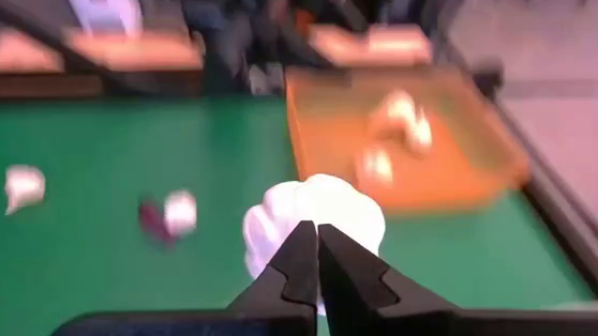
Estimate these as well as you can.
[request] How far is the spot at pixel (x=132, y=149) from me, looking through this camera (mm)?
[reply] 418 millimetres
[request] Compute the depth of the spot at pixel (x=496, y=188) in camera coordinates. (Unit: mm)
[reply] 403 millimetres
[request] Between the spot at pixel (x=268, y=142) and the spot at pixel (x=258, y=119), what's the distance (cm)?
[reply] 5 centimetres
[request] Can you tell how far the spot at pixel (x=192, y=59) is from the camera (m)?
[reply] 0.54 metres
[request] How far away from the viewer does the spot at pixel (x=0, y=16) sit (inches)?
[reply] 14 inches
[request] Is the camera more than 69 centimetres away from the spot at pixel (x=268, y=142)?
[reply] no
